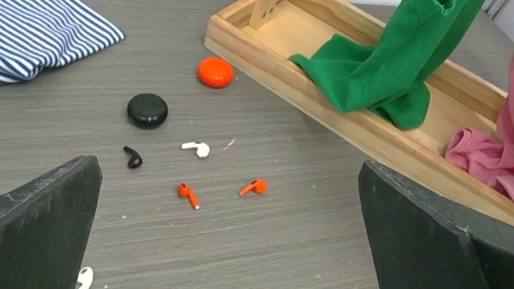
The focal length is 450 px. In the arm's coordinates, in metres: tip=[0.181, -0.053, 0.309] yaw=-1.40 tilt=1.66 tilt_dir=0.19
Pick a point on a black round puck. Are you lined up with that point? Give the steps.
Black round puck: at (146, 109)
Spot straight below the gripper: below the picture
Error right in the picture ~ -0.043 m
Error up in the picture ~ 0.287 m
Picture right, in the arm's axes = (cos(yaw), sin(yaw)) = (cos(-1.40), sin(-1.40)) = (0.170, -0.985)
Picture up, in the arm's axes = (-sin(yaw), cos(yaw)) = (0.985, 0.170)
Move = error right * picture right + error up * picture up = -0.043 * (0.170, -0.985) + 0.287 * (0.985, 0.170) = (0.275, 0.091) m
Target = tip + move = (0.181, -0.053) + (0.275, 0.091) = (0.456, 0.038) m
Length of the move = sqrt(0.275**2 + 0.091**2) = 0.290 m
Lined up (within 0.02 m)? 0.290 >= 0.02, so no
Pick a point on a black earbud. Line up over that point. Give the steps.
Black earbud: at (136, 160)
Spot straight below the gripper: below the picture
Error right in the picture ~ -0.044 m
Error up in the picture ~ 0.221 m
Picture right, in the arm's axes = (cos(yaw), sin(yaw)) = (cos(-1.40), sin(-1.40)) = (0.170, -0.985)
Picture up, in the arm's axes = (-sin(yaw), cos(yaw)) = (0.985, 0.170)
Move = error right * picture right + error up * picture up = -0.044 * (0.170, -0.985) + 0.221 * (0.985, 0.170) = (0.210, 0.081) m
Target = tip + move = (0.181, -0.053) + (0.210, 0.081) = (0.391, 0.028) m
Length of the move = sqrt(0.210**2 + 0.081**2) = 0.225 m
Lined up before the move (within 0.02 m)? 0.225 >= 0.02, so no
